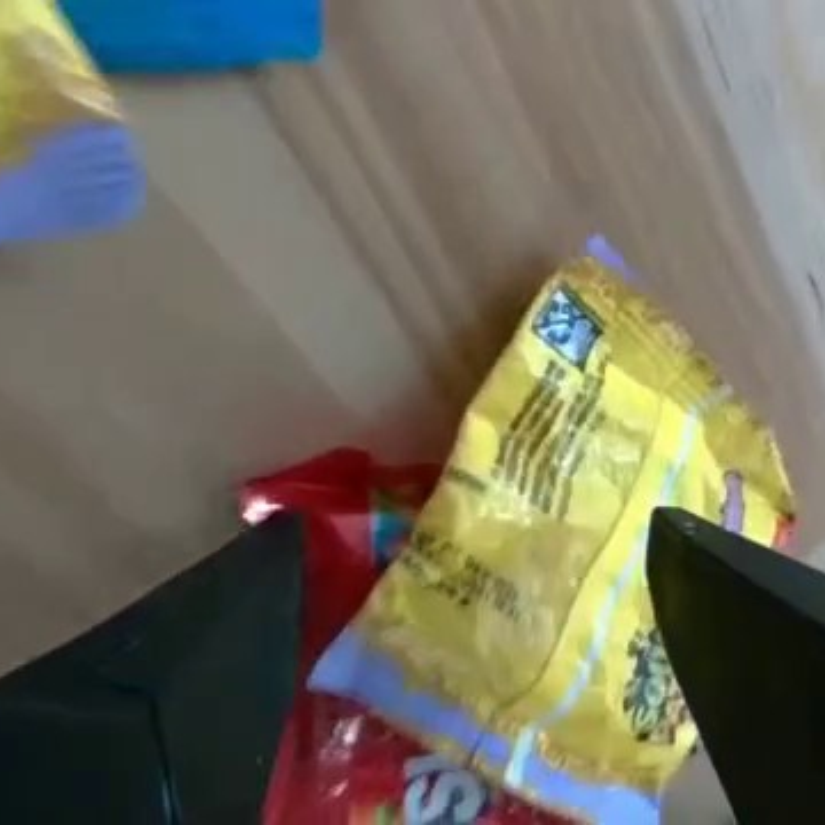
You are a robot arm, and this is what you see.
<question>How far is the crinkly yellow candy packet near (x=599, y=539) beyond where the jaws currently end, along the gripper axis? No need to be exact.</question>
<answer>6mm.</answer>
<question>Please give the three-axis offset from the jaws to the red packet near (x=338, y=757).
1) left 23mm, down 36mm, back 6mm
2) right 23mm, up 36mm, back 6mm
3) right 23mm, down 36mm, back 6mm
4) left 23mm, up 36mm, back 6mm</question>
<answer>1</answer>
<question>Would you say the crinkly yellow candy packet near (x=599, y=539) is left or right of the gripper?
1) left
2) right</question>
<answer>2</answer>
